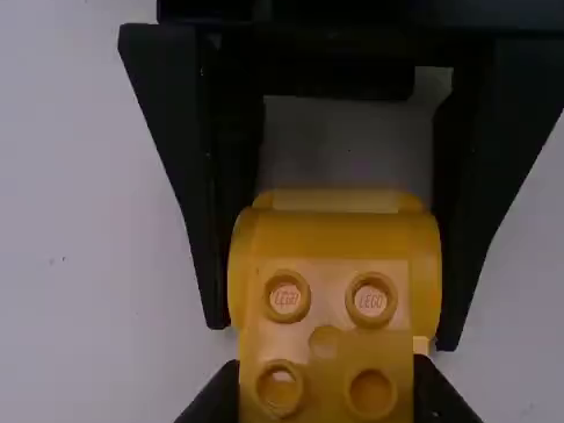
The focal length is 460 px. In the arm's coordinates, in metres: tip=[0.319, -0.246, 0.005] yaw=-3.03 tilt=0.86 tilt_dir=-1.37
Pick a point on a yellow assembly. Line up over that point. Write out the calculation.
Yellow assembly: at (326, 337)
Where the gripper would land: (326, 384)
Error right in the picture ≈ 0.002 m
Error up in the picture ≈ 0.008 m
Picture right, in the arm's axes = (cos(yaw), sin(yaw)) = (cos(-3.03), sin(-3.03)) = (-0.994, -0.111)
Picture up, in the arm's axes = (-sin(yaw), cos(yaw)) = (0.111, -0.994)
Move = error right × picture right + error up × picture up = 0.002 × (-0.994, -0.111) + 0.008 × (0.111, -0.994) = (-0.001, -0.008) m
New position = tip + move = (0.319, -0.246) + (-0.001, -0.008) = (0.318, -0.254) m
Distance to move = √((-0.001)² + (-0.008)²) = 0.008 m
Already lined up (within 0.02 m)? 0.008 < 0.02, so yes
